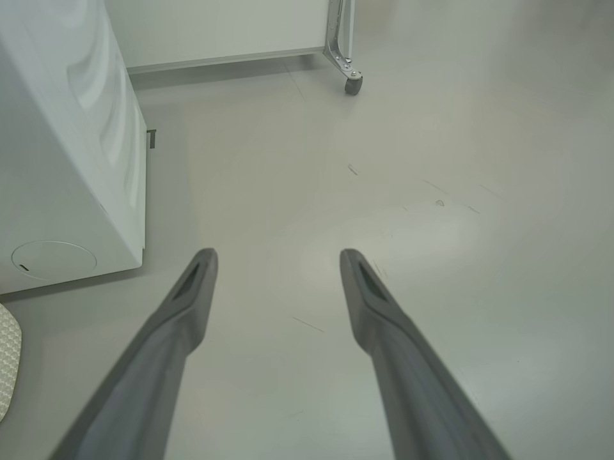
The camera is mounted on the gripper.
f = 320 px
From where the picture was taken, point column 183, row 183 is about 66.9 cm away.
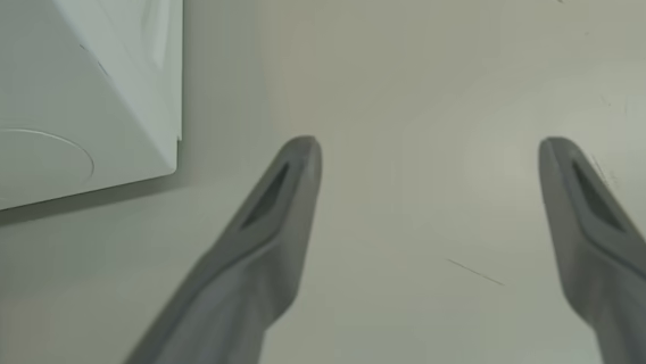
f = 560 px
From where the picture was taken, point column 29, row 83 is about 42.0 cm away.
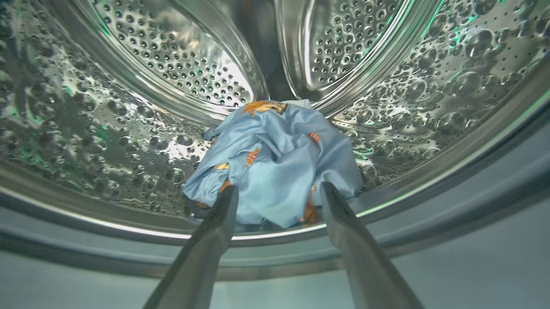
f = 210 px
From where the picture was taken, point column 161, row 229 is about 16.9 cm away.
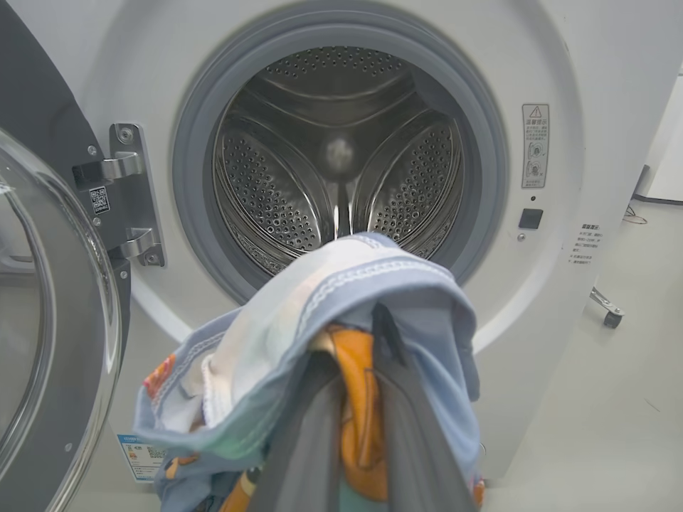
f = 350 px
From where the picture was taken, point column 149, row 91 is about 29.2 cm away.
